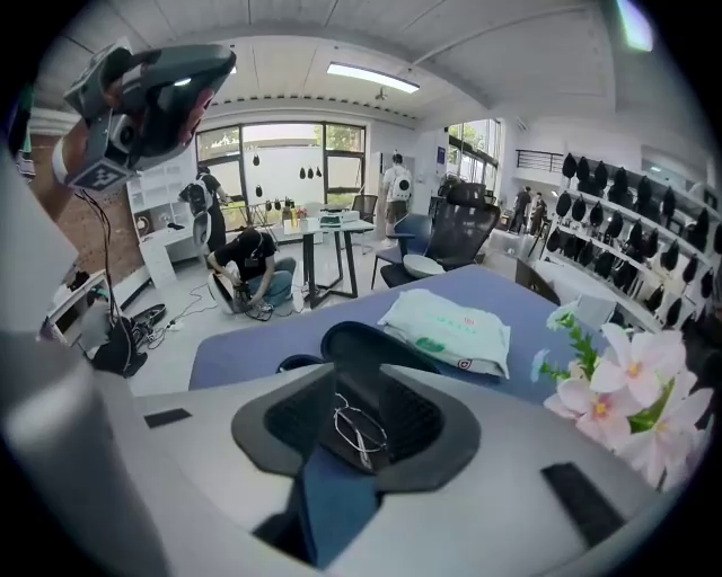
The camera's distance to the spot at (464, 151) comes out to 407 cm.
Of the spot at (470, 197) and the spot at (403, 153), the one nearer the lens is the spot at (470, 197).
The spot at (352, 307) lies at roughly 34 cm from the camera.
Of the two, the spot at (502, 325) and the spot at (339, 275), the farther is the spot at (339, 275).
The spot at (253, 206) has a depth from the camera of 312 cm.
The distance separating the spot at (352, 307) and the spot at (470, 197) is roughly 125 cm.
